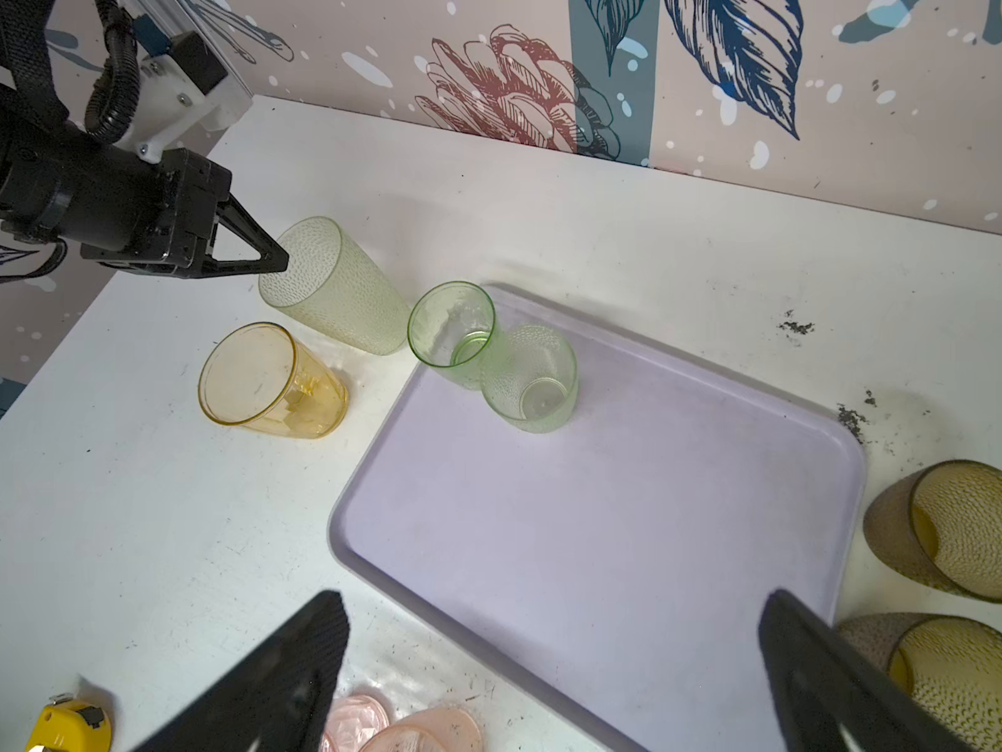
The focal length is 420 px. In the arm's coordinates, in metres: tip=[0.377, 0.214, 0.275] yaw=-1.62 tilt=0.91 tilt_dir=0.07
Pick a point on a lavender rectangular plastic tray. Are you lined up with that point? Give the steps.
Lavender rectangular plastic tray: at (595, 549)
Where the gripper would land if it went straight down: (603, 585)
Offset right in the picture ≈ -0.005 m
Offset up in the picture ≈ 0.024 m
Picture right, in the arm's axes = (cos(yaw), sin(yaw)) = (cos(-1.62), sin(-1.62)) = (-0.049, -0.999)
Picture up, in the arm's axes = (-sin(yaw), cos(yaw)) = (0.999, -0.049)
Move = offset right · picture right + offset up · picture up = -0.005 · (-0.049, -0.999) + 0.024 · (0.999, -0.049) = (0.024, 0.004) m
Goal = tip + move = (0.377, 0.214) + (0.024, 0.004) = (0.401, 0.218) m
Length of the move = √(0.024² + 0.004²) = 0.024 m
Lined up (within 0.02 m)? 0.024 ≥ 0.02, so no
